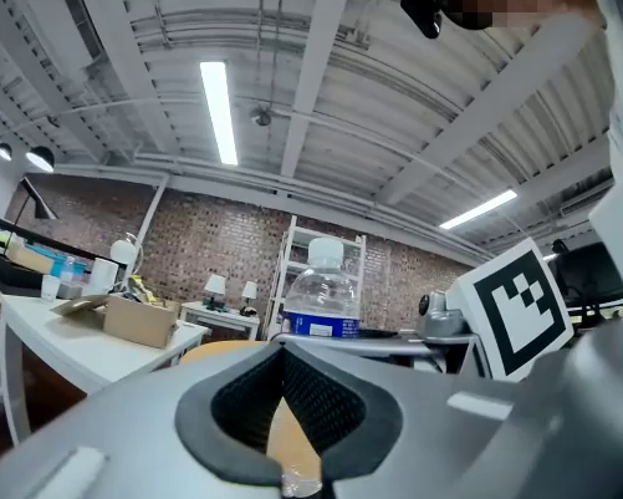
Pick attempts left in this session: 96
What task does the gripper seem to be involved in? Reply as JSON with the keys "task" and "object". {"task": "approaching or handling a bottle", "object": "clear plastic bottle"}
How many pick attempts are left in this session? 96 pick attempts
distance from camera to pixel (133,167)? ~7 feet
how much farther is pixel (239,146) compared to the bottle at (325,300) ~7 feet
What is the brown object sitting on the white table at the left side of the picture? An open cardboard box
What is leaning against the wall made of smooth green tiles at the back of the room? The back wall is actually brown-red brick, not green tile, and a white ladder-like shelf stands in front of it.
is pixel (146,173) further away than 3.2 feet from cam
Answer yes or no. Yes
